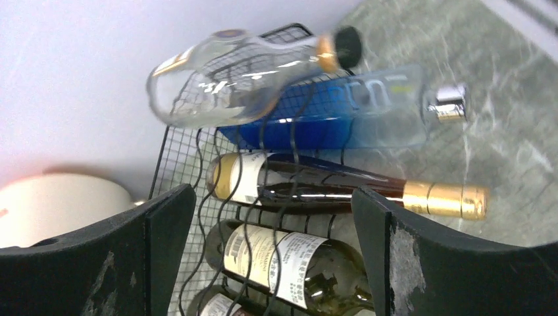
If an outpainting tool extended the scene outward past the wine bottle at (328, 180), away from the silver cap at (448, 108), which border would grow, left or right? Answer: left
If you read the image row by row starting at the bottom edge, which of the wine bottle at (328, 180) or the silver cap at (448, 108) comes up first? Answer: the wine bottle
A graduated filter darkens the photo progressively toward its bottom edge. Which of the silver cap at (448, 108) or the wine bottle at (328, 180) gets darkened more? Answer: the wine bottle
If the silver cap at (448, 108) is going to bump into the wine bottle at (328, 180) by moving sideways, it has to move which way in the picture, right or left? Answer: left
